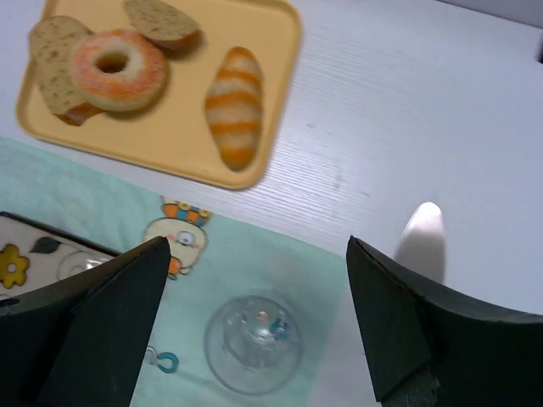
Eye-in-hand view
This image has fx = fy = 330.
the knife forward separation from the gripper tips along the gripper's pointing direction: 111 millimetres
the knife lateral offset from the fingertips: 166 millimetres to the right
